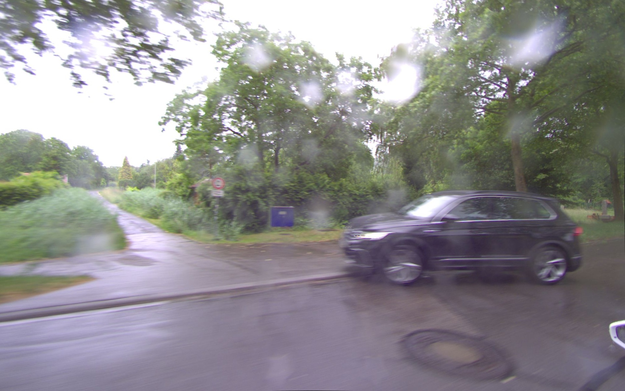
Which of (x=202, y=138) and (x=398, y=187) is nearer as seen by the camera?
(x=202, y=138)

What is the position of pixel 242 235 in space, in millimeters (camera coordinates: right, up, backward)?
(-3982, -1964, -17637)

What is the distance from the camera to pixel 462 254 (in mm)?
5481

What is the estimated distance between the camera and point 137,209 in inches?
1094

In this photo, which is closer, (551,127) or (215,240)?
(215,240)

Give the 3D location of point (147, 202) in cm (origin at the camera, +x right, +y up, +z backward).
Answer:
(-1385, -38, -2647)

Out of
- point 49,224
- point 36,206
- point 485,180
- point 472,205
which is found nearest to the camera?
point 472,205

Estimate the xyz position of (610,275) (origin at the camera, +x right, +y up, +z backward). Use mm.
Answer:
(5850, -1469, -6337)

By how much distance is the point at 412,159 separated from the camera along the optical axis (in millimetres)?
28162

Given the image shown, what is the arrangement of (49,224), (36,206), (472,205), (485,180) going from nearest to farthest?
(472,205)
(49,224)
(36,206)
(485,180)

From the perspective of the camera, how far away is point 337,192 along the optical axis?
21.4 metres

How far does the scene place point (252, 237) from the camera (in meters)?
16.6

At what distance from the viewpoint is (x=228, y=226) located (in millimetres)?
17709

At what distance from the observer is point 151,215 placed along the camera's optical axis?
25.6m

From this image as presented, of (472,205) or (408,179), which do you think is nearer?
(472,205)

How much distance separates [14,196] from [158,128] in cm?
972

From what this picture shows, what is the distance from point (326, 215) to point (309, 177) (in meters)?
2.63

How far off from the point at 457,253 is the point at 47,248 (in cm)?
1359

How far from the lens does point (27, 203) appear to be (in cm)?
1731

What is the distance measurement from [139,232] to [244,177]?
21.2 feet

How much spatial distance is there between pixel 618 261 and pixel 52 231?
17983mm

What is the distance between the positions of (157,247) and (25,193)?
12.4 metres

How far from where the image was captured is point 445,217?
557 cm
